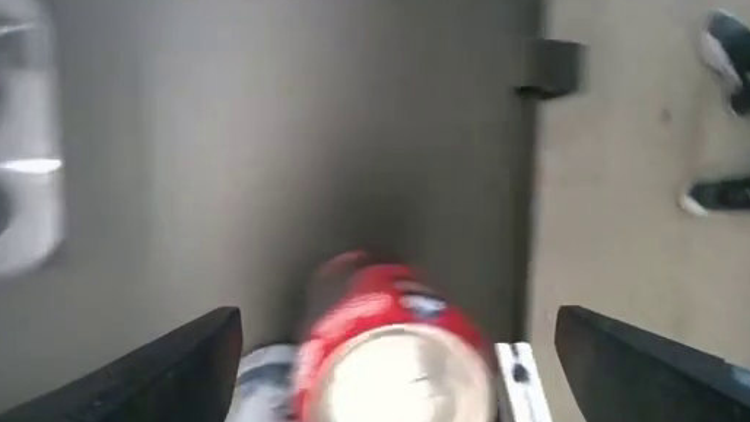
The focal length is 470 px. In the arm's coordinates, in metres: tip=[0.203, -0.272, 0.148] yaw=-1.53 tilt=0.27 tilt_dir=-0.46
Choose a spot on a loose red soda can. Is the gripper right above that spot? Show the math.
Loose red soda can: at (393, 387)
Spot straight below the gripper: (380, 298)
Offset right in the picture ~ 0.003 m
Offset up in the picture ~ -0.026 m
Picture right, in the arm's axes = (cos(yaw), sin(yaw)) = (cos(-1.53), sin(-1.53)) = (0.041, -0.999)
Picture up, in the arm's axes = (-sin(yaw), cos(yaw)) = (0.999, 0.041)
Move = offset right * picture right + offset up * picture up = 0.003 * (0.041, -0.999) + (-0.026) * (0.999, 0.041) = (-0.026, -0.004) m
Target = tip + move = (0.203, -0.272) + (-0.026, -0.004) = (0.177, -0.276) m
Distance to move = sqrt((-0.026)**2 + (-0.004)**2) = 0.026 m
Lined up (within 0.02 m)? 0.026 >= 0.02, so no
